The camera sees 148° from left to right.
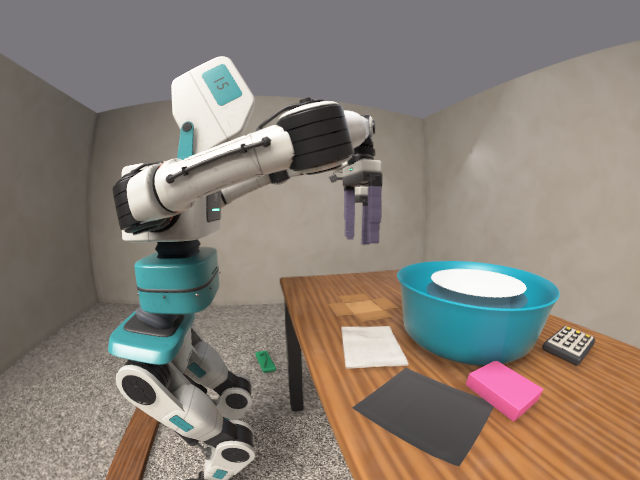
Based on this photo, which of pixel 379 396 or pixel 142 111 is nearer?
pixel 379 396

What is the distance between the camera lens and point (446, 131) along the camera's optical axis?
8.509 ft

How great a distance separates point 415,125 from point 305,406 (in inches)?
134.64

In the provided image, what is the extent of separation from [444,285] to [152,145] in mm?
3044

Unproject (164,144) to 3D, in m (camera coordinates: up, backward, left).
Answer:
(1.085, -2.277, 1.767)

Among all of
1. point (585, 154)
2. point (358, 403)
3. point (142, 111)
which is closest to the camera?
point (358, 403)

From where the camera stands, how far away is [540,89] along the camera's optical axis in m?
1.237

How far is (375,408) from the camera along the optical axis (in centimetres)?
32.6

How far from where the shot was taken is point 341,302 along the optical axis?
2.682 ft

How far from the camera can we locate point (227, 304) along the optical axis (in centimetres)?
267.6

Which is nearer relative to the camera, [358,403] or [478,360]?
[358,403]

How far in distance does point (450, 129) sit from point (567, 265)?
2.041 meters

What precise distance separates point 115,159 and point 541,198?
4.404 meters

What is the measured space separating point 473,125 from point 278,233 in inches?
99.40

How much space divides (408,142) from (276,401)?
3215 mm

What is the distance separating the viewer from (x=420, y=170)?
3.088 metres

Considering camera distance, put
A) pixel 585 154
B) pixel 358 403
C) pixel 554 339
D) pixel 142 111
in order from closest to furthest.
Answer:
pixel 358 403, pixel 554 339, pixel 585 154, pixel 142 111

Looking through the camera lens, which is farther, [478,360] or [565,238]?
[565,238]

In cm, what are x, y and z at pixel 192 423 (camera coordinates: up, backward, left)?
(-47.2, -45.1, 32.8)

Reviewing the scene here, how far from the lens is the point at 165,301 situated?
0.462 meters

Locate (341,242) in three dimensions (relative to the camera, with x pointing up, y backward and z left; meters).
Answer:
(-0.030, -2.925, -0.255)

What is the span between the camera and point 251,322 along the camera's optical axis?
2285 mm

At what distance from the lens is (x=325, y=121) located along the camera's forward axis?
0.830ft
